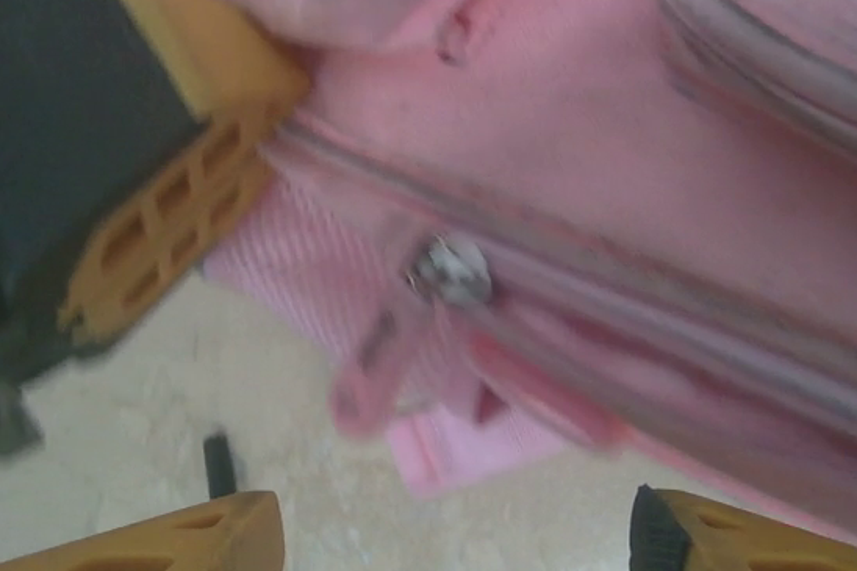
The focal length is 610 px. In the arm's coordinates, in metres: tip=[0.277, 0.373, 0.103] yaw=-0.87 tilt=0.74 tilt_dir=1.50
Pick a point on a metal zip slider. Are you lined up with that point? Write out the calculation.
Metal zip slider: at (449, 272)
Where the gripper would land, going straight down: (637, 440)
Gap right in the image ≈ -0.011 m
Gap up in the image ≈ 0.042 m
Image right, in the arm's axes = (cos(yaw), sin(yaw)) = (cos(-0.87), sin(-0.87)) = (0.645, -0.764)
Image up, in the arm's axes = (-sin(yaw), cos(yaw)) = (0.764, 0.645)
Move = gap right × image right + gap up × image up = -0.011 × (0.645, -0.764) + 0.042 × (0.764, 0.645) = (0.025, 0.035) m
New position = tip + move = (0.277, 0.373) + (0.025, 0.035) = (0.302, 0.408) m
Length of the move = √(0.025² + 0.035²) = 0.043 m
Lined up (within 0.02 m)? 0.043 ≥ 0.02, so no
